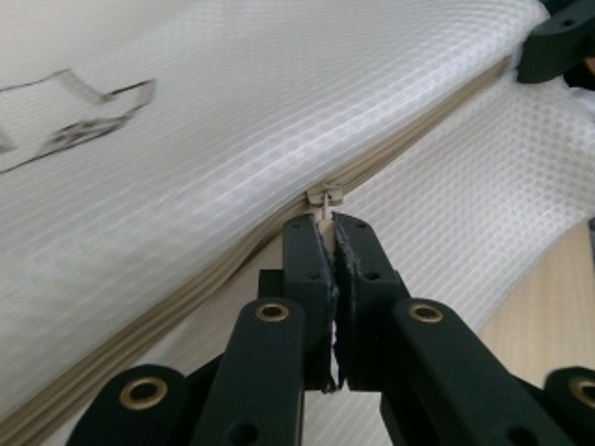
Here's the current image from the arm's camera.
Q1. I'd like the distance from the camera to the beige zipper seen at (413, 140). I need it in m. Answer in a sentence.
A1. From the lens, the beige zipper seen at (413, 140) is about 0.115 metres away.

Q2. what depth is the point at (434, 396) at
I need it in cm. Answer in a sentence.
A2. The point at (434, 396) sits 5.4 centimetres from the camera.

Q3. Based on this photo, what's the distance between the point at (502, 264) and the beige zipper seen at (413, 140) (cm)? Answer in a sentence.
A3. The Euclidean distance from the point at (502, 264) to the beige zipper seen at (413, 140) measures 5.1 centimetres.

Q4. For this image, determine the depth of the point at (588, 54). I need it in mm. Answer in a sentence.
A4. In this image, the depth of the point at (588, 54) is roughly 140 millimetres.

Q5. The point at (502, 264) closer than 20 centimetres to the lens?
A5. Yes.

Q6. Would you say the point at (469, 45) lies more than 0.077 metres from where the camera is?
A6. Yes.

